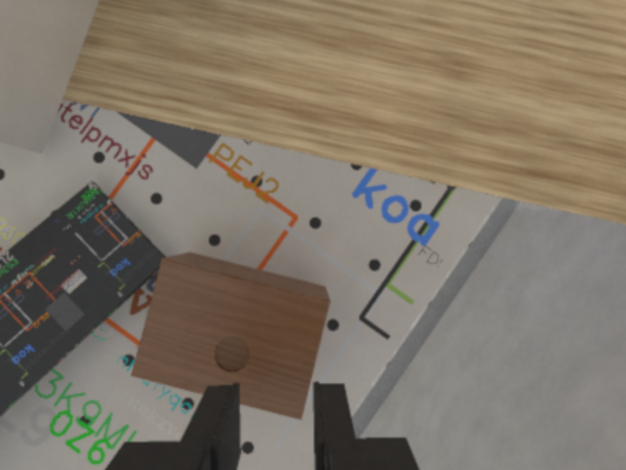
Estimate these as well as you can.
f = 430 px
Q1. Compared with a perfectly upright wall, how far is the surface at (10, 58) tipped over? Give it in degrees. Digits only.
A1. 0

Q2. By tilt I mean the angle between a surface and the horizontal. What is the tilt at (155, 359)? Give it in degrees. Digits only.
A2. 0

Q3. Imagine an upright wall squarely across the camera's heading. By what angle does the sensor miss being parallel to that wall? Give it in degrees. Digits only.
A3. 88

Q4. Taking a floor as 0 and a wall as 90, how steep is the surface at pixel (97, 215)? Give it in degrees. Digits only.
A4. 11

